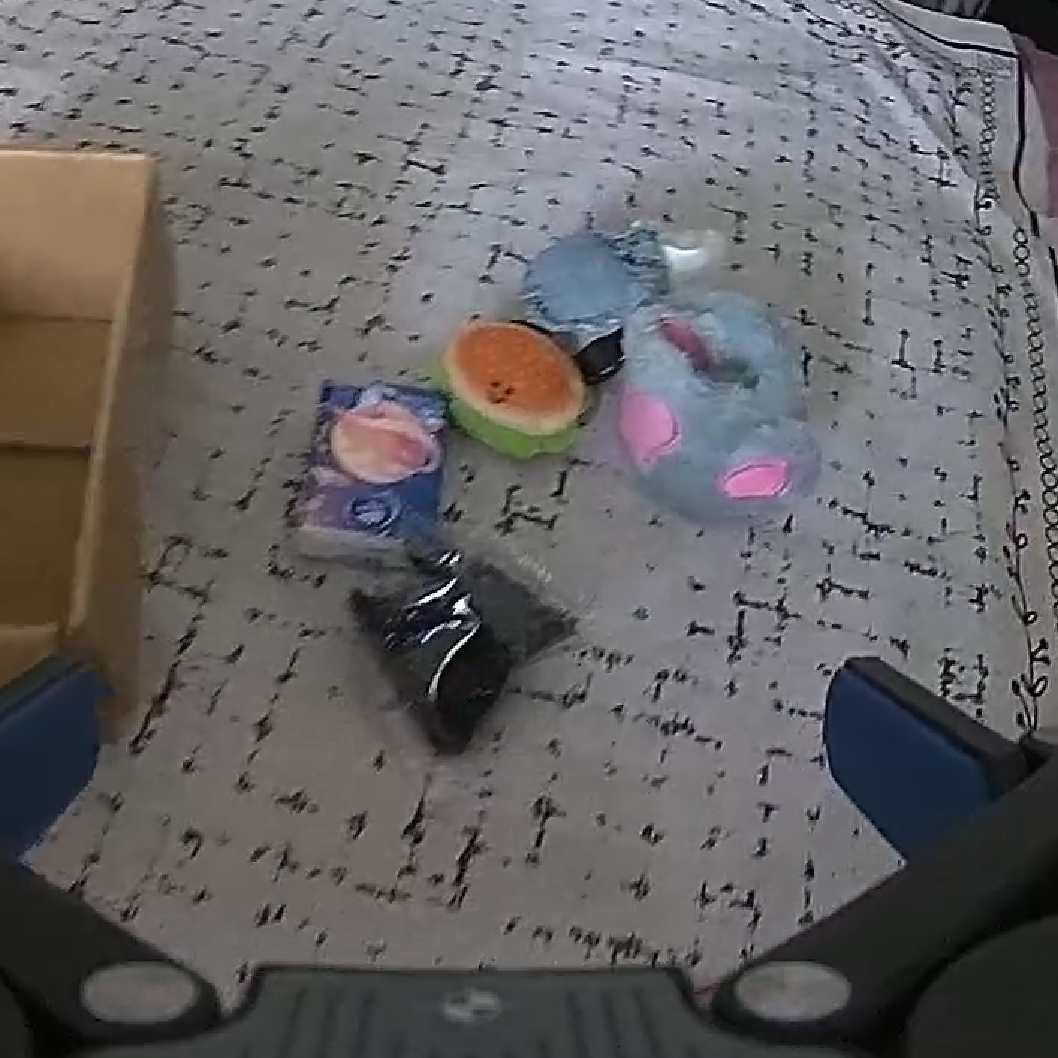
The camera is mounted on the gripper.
Suppose the image is cut in two down the middle and only the right piece is saved. Is the blue plush slipper at (710, 406) in the saved piece?
=> yes
To swap the places of the blue plush slipper at (710, 406) and the orange-and-green watermelon plush at (511, 385), which way in the image must the blue plush slipper at (710, 406) move, left or right?
=> left
